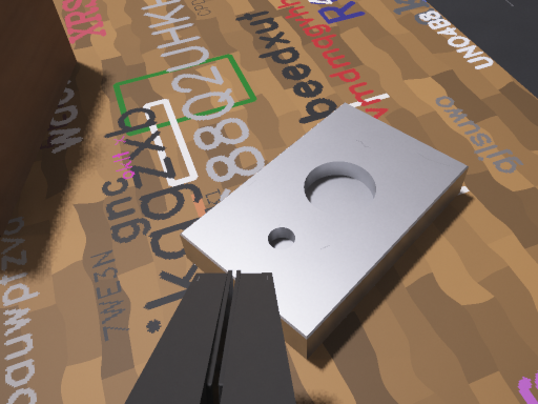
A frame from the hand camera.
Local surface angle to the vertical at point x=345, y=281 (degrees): 90
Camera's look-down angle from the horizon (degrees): 50
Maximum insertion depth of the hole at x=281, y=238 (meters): 0.005
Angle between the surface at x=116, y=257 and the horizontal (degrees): 0
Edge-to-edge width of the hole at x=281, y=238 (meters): 0.008
